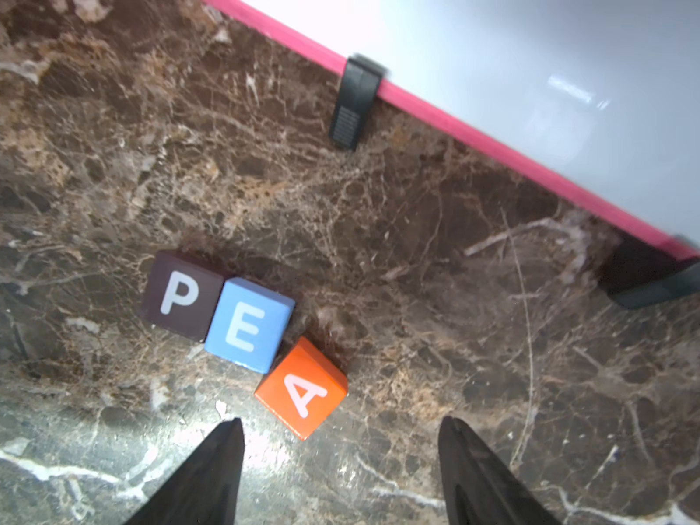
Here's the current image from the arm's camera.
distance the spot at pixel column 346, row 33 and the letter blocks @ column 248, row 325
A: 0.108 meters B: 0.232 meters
A
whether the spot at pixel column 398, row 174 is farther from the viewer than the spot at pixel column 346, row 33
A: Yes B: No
A
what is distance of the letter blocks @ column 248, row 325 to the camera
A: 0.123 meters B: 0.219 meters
A
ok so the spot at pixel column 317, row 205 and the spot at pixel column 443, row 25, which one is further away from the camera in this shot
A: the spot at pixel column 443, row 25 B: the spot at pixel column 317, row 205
B
